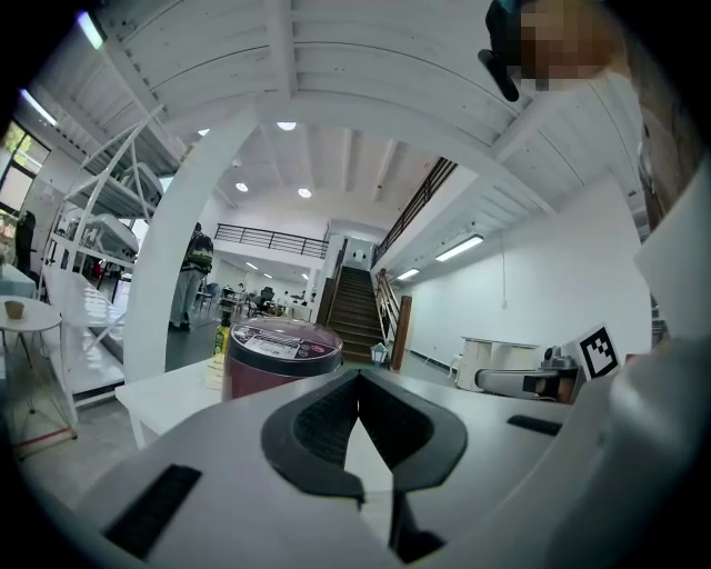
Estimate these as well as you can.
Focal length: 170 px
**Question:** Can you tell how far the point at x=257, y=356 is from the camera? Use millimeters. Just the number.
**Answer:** 232

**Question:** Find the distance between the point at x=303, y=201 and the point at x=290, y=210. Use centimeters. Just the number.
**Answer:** 73.8

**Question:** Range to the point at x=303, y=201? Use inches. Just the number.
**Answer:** 278.1

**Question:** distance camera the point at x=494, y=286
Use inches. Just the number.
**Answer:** 91.3

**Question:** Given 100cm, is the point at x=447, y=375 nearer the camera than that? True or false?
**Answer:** false

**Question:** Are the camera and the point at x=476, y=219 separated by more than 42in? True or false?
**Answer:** true

